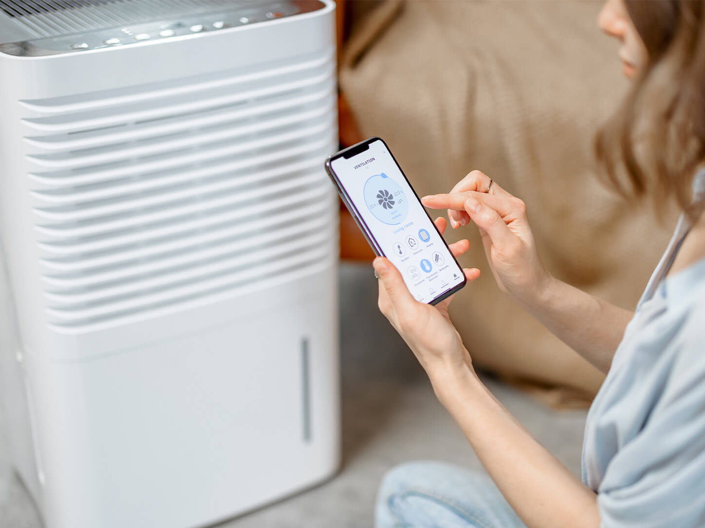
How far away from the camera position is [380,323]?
177 centimetres

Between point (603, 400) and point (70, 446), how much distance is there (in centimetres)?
69

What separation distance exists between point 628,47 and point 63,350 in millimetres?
703

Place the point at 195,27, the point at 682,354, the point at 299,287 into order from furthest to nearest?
the point at 299,287
the point at 195,27
the point at 682,354

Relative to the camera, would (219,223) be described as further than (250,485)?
No

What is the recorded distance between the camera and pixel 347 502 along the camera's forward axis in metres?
1.33

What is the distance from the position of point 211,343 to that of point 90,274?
0.19m

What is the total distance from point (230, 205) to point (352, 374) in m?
0.66

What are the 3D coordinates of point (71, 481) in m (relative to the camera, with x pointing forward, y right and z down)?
(1.12, -0.35, 0.27)

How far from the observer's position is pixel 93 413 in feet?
3.55

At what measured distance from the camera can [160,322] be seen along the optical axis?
107 centimetres

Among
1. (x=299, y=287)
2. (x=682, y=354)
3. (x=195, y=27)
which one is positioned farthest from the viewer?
(x=299, y=287)

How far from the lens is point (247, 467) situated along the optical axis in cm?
125

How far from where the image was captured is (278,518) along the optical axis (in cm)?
130

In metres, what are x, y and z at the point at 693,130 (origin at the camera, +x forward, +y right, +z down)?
(0.56, 0.22, -0.09)

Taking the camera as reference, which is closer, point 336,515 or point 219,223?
point 219,223

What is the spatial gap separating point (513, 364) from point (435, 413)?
0.52 ft

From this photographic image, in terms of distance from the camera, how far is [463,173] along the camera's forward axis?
4.47ft

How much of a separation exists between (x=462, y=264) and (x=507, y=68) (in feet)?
1.06

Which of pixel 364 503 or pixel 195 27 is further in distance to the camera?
pixel 364 503

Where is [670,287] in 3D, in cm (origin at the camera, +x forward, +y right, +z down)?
(61, 22, 2)

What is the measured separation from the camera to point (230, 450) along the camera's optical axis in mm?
1223

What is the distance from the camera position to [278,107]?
1.02 meters
